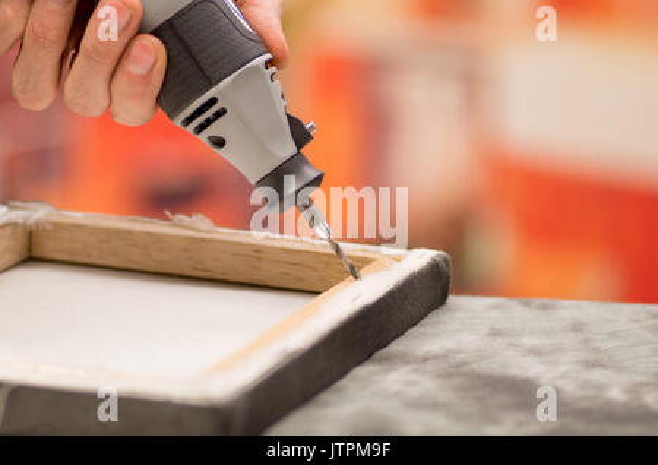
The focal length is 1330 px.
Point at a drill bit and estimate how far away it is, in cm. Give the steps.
Location: (326, 234)
Edges: (301, 202), (360, 280)
Size in pixels = sqrt((360 - 301)^2 + (280 - 202)^2) = 98 px
Physical size: about 3.6 cm
Depth = focal length * physical size / size in pixels = 1330 * 3.6 / 98 = 48.9 cm
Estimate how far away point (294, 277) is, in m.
0.539
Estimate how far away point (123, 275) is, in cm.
55.9
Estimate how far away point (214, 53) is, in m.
0.482
